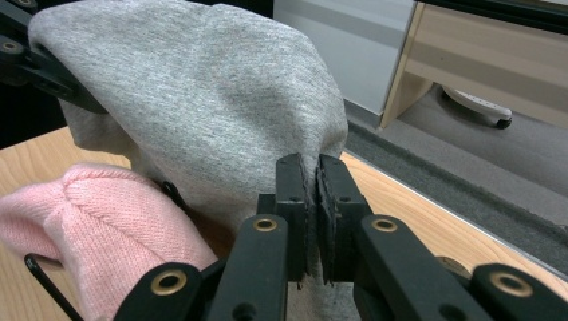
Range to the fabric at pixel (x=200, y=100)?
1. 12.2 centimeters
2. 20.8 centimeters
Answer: 1.
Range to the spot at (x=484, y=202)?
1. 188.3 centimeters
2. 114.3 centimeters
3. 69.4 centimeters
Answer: 2.
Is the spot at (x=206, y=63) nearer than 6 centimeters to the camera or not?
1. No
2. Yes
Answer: 1.
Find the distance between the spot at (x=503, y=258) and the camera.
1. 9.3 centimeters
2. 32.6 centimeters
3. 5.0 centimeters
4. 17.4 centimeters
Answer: 2.
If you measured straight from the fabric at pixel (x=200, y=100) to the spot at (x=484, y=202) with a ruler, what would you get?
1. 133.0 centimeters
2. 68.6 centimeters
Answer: 1.
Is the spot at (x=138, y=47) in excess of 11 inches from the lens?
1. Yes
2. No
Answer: 2.
